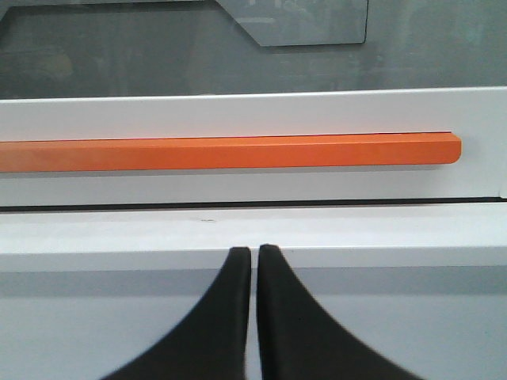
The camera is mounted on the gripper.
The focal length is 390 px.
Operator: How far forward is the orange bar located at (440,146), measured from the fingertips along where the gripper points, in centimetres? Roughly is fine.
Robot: Approximately 22 centimetres.
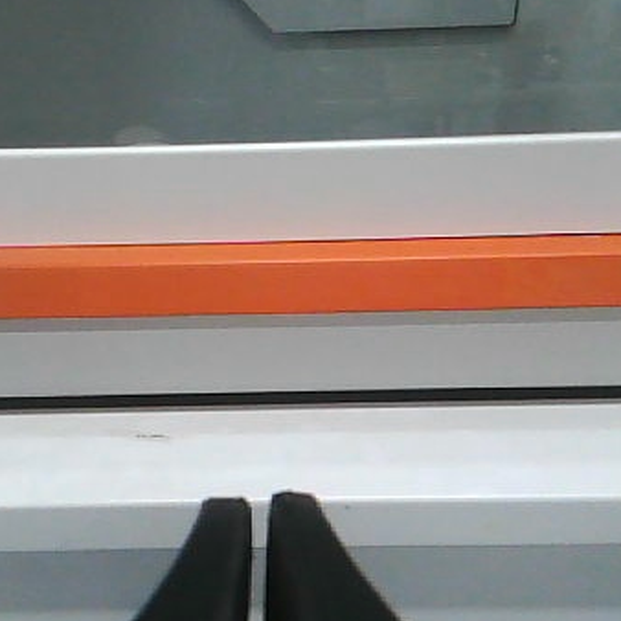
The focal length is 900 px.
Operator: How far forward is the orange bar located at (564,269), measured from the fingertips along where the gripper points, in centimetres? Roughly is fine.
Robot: Approximately 22 centimetres.
